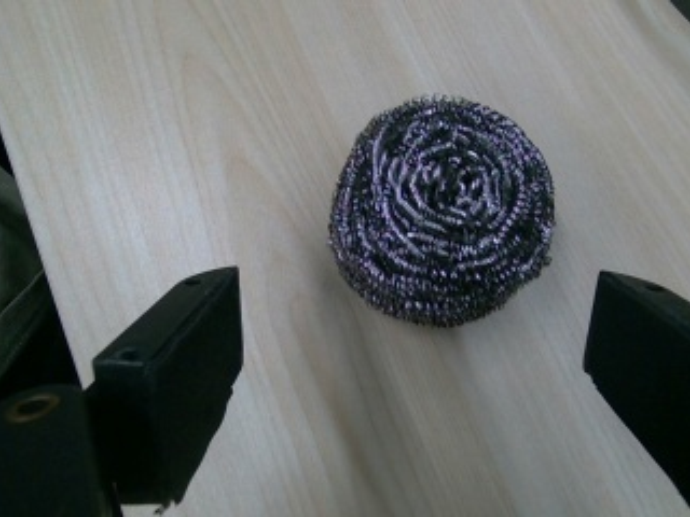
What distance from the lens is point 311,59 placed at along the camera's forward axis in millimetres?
165

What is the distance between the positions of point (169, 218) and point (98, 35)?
2.91 inches

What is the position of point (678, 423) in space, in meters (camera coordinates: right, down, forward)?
(0.052, 0.026, 0.070)

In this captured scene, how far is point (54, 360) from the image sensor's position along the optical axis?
0.26 metres

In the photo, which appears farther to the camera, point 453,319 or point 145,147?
point 145,147

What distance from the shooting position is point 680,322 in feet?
0.23

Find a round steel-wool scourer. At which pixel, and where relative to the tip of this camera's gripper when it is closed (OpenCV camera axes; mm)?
[440,212], offset (9, -18, 3)

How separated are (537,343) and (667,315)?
0.245 ft

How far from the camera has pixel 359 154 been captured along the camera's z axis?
12.3cm

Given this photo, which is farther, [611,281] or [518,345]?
[518,345]

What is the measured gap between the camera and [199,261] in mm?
153

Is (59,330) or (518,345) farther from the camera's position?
(59,330)

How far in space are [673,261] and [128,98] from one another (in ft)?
0.63

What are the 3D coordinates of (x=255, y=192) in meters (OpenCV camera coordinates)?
(-0.029, -0.022, 0.157)

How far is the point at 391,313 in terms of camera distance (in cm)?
13.2

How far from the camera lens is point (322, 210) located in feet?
0.51

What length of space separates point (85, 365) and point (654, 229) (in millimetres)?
187

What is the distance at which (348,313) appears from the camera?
0.15 metres
